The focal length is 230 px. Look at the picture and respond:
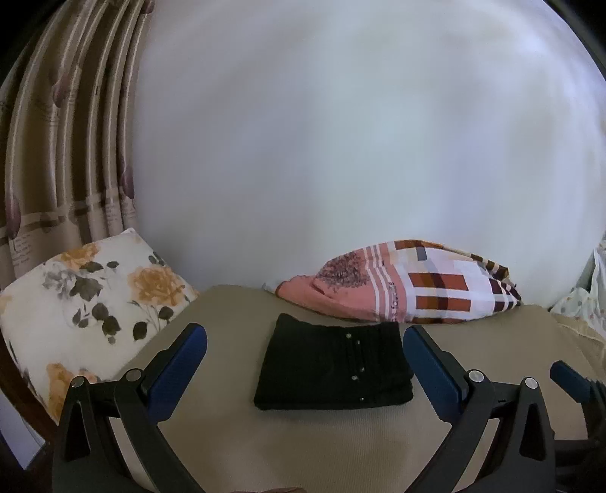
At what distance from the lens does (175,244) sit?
2.731ft

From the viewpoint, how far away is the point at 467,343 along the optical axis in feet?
1.372

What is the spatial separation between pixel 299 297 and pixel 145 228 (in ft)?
2.472

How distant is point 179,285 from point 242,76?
69.7 centimetres

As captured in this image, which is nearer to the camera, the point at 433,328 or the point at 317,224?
the point at 433,328

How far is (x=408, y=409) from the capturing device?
11.62 inches

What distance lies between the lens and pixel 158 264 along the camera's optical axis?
2.046 ft

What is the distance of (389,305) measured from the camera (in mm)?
505

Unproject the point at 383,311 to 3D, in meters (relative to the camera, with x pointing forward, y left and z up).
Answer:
(0.506, -0.183, -0.128)

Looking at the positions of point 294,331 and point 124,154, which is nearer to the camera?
point 294,331

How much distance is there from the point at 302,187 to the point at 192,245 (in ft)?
1.552

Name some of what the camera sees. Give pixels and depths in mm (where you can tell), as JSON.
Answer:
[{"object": "striped curtain", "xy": [68, 152]}, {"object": "tan bed", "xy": [341, 448], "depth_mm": 244}, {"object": "floral cushion", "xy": [91, 303]}]

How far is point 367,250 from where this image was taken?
69.1 centimetres

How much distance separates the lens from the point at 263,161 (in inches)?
26.28

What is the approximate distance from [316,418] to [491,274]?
68.7cm

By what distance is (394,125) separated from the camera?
559 millimetres

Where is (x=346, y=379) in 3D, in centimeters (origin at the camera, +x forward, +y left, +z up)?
(34.7, -7.1, -20.8)

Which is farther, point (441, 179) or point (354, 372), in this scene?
point (441, 179)
